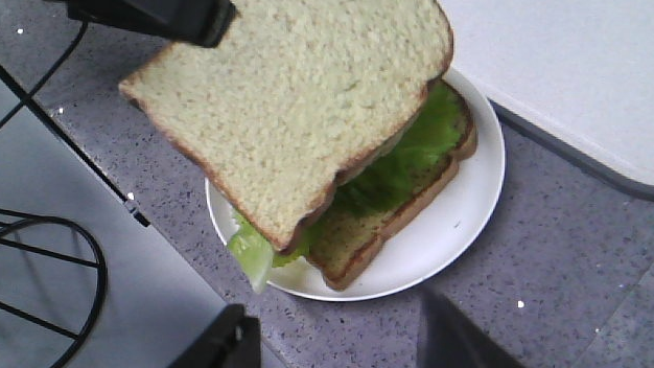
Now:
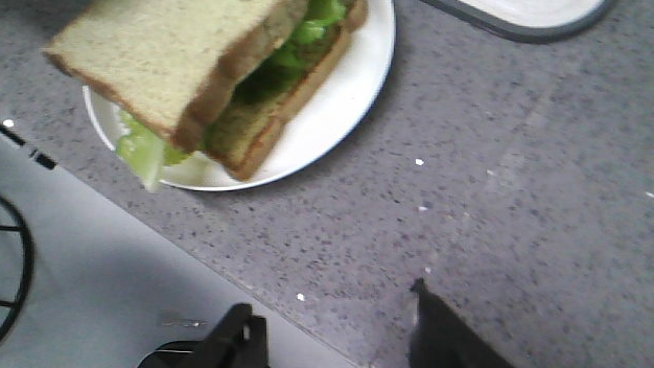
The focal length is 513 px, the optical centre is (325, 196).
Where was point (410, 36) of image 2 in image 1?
[518, 172]
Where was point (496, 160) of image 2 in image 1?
[605, 318]
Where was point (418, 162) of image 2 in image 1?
[519, 305]
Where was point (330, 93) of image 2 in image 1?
[434, 218]
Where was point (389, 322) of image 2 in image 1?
out of view
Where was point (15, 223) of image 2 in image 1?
[96, 260]
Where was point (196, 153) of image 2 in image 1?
[300, 258]
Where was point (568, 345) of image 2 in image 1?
out of view
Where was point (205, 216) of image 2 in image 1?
[295, 319]
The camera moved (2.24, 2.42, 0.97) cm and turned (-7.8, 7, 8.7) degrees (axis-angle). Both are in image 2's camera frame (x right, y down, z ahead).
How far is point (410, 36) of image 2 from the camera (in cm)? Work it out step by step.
In image 1: (518, 172)
Lens distortion: small
Without the rotation = (518, 172) rotated by (7.8, -7, -8.7) degrees = (441, 80)
Shift in y = 80 - 36 = 44 px
Pixels from centre = 80 - 196 = -116 px
Depth = (focal length * move down - pixels from centre * move ahead) / shift = (513 * 2.42 - (-116) * 0.97) / 44 = (1241.46 - (-112.52)) / 44 = 1353.98 / 44 = 30.8 cm
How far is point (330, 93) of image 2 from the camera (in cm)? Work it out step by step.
In image 1: (434, 218)
Lens distortion: small
Without the rotation = (434, 218) rotated by (7.8, -7, -8.7) degrees = (367, 137)
Shift in y = 137 - 93 = 44 px
Pixels from centre = 137 - 196 = -59 px
Depth = (focal length * move down - pixels from centre * move ahead) / shift = (513 * 2.42 - (-59) * 0.97) / 44 = (1241.46 - (-57.23)) / 44 = 1298.69 / 44 = 29.5 cm
